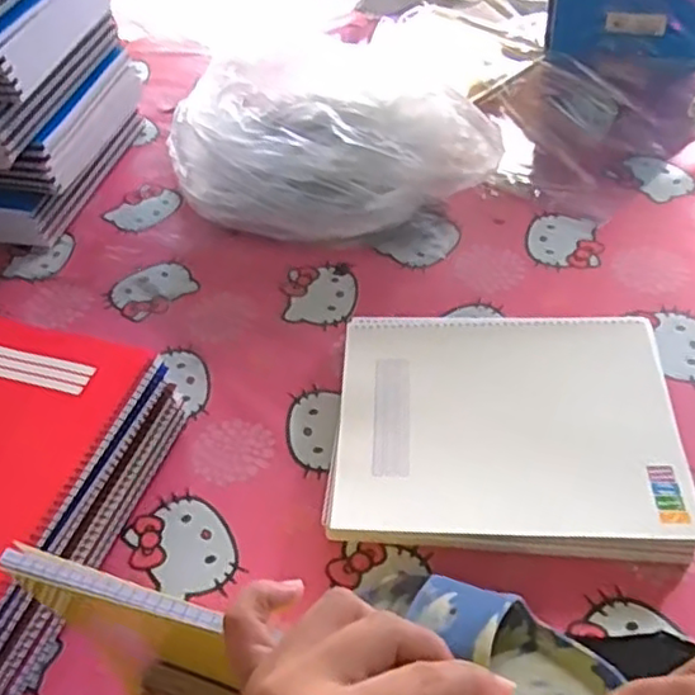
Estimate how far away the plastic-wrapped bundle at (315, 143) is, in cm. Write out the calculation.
Edge pixels: (168, 153), (499, 132)
Physical span ≈ 35.4 cm
Span in the image = sqrt((499 - 168)^2 + (153 - 132)^2) = 332 px
Focal length ≈ 750 px
Distance from the camera = focal length * physical span / span in the image = 750 * 35.4 / 332 = 80.0 cm
